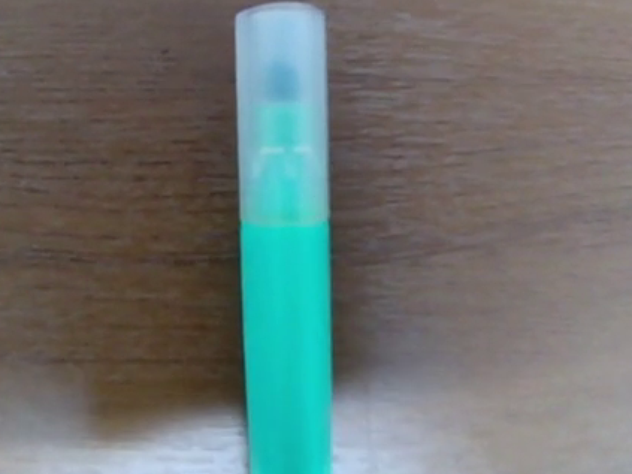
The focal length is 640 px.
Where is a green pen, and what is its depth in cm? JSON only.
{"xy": [286, 335], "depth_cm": 10.2}
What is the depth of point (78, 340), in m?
0.11
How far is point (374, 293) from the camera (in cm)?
11.7
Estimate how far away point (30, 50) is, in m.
0.10
